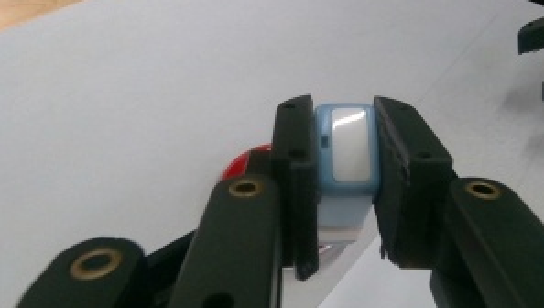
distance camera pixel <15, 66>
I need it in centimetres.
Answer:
Roughly 31.3 centimetres from the viewpoint.
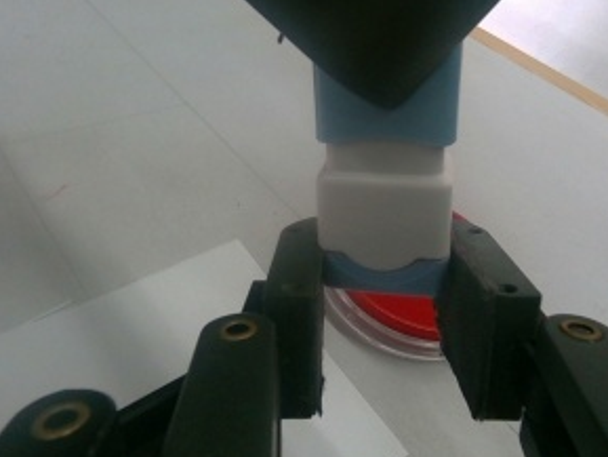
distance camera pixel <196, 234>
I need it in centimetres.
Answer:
Roughly 19.4 centimetres from the viewpoint.
